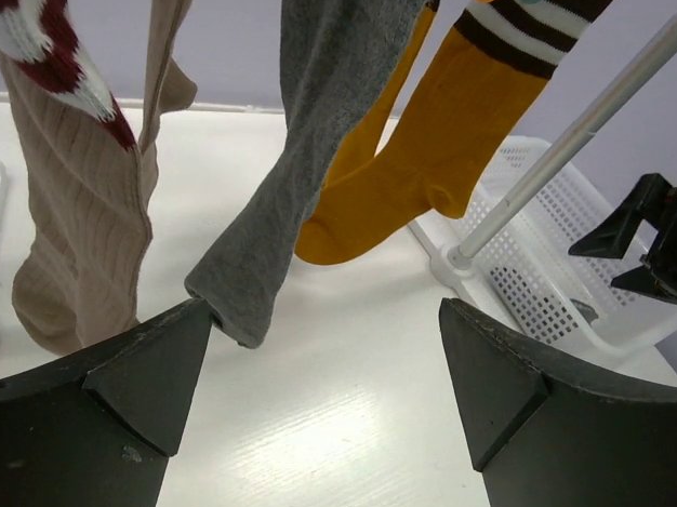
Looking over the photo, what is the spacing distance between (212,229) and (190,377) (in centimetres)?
36.4

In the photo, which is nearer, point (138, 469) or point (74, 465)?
point (74, 465)

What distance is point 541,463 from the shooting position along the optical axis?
0.251 feet

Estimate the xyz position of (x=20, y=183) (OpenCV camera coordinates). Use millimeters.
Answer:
(-318, -70, 421)

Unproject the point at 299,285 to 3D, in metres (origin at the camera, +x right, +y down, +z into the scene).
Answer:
(-0.044, 0.037, 0.477)

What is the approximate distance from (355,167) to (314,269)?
15.8cm

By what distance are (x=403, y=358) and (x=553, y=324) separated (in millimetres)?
193

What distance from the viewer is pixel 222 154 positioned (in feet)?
1.818

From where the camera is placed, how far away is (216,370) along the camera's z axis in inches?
15.23

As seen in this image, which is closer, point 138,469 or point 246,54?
point 138,469

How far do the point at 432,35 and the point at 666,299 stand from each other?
49.4 centimetres

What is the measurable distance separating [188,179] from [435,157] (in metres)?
0.307

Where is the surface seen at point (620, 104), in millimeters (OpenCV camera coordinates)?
(245, -130, 364)

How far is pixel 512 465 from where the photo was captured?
0.090m

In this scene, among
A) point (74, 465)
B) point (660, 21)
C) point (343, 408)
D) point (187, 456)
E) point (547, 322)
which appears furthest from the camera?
point (660, 21)

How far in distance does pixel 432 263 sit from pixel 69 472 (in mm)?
530

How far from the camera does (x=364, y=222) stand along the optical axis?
1.319 feet

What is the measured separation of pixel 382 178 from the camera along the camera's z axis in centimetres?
36.3

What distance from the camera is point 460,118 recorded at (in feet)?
1.011

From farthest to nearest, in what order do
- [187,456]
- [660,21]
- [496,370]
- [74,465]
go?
1. [660,21]
2. [187,456]
3. [496,370]
4. [74,465]

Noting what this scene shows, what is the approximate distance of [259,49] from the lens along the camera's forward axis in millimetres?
583

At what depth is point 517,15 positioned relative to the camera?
0.822 ft

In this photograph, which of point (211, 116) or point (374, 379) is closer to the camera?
point (374, 379)
